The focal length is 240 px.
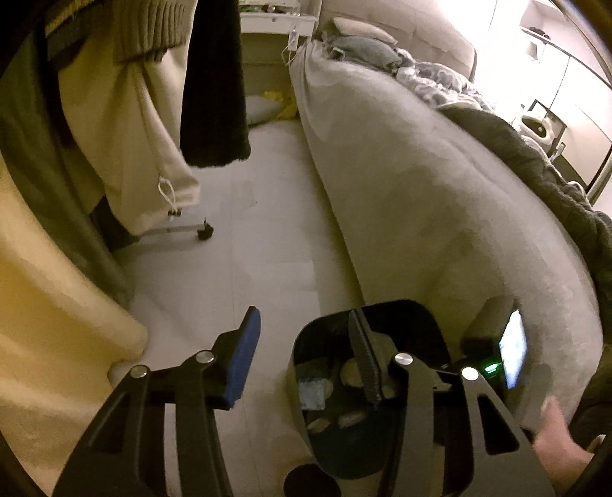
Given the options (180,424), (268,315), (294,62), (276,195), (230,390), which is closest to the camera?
(180,424)

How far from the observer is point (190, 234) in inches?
25.69

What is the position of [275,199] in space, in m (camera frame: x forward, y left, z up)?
(0.790, 0.099, 0.184)

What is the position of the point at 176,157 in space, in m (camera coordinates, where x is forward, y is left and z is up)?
(0.289, 0.188, 0.141)

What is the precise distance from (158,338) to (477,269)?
25.43 inches

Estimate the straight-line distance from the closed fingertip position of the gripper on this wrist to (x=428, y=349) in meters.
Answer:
0.28

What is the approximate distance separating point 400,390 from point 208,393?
62mm

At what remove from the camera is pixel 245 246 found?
2.167ft

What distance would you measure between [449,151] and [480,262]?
0.725 ft

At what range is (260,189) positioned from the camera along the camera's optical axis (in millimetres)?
810

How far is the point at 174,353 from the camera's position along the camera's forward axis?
0.46 meters

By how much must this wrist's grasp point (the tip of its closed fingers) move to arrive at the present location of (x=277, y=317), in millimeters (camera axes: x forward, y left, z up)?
(426, 65, -123)

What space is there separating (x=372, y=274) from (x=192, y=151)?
44.2 cm

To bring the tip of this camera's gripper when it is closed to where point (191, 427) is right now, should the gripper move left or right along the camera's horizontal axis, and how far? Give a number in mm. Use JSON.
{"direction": "left", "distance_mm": 30}

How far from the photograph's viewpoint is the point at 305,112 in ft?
3.01

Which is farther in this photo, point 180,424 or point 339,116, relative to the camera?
point 339,116

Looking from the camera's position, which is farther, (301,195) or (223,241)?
(301,195)

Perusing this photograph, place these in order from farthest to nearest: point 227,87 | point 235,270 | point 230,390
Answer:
1. point 235,270
2. point 227,87
3. point 230,390

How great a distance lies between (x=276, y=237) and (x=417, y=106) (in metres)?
0.55

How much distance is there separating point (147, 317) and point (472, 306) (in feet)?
2.20

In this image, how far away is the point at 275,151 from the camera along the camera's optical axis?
0.97 m

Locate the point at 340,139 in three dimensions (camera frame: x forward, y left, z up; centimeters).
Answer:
(62.2, -10.6, 32.9)

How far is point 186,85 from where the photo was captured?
269 millimetres

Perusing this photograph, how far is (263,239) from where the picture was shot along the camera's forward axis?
684mm

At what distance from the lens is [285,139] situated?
105.3 centimetres

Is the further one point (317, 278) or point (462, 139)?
point (317, 278)

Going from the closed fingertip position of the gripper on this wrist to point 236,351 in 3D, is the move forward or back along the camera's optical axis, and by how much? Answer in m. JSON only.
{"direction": "back", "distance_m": 0.050}
